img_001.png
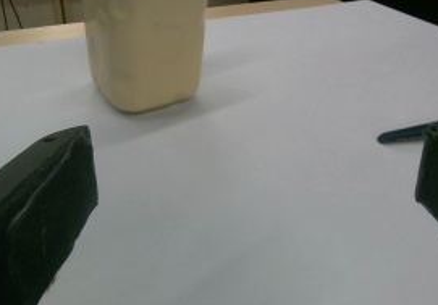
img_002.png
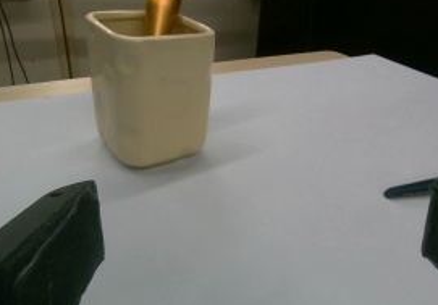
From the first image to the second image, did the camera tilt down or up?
up
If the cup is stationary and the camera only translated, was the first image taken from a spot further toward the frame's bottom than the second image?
yes
